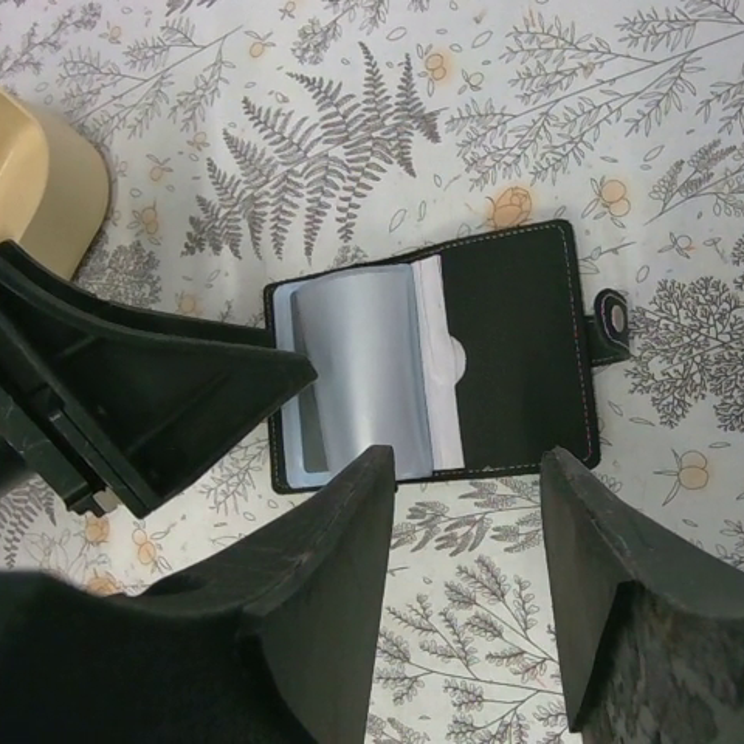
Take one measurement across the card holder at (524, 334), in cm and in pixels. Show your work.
Real size ≈ 10.4 cm
Edges: (461, 238), (509, 475)
Size in pixels = sqrt((509 - 461)^2 + (475 - 238)^2) = 242 px
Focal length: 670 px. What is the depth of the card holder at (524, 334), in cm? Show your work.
Distance from the camera = focal length * real size / size in pixels = 670 * 10.4 / 242 = 28.8 cm
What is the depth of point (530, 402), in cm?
27.8
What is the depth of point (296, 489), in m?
0.31
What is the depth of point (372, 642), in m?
0.12
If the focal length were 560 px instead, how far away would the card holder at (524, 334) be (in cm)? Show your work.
Distance from the camera = focal length * real size / size in pixels = 560 * 10.4 / 242 = 24.1 cm
